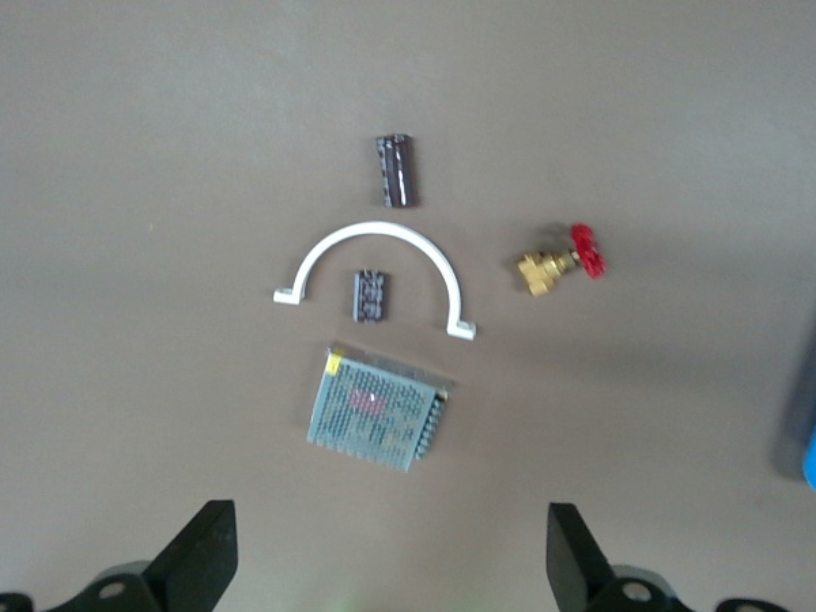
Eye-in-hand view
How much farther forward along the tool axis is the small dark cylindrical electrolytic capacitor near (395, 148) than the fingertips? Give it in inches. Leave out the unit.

12.5

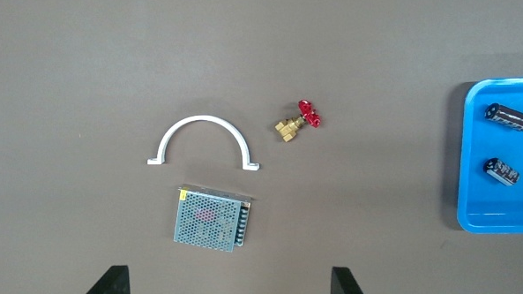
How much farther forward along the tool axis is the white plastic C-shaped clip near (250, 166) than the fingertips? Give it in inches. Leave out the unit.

17.3

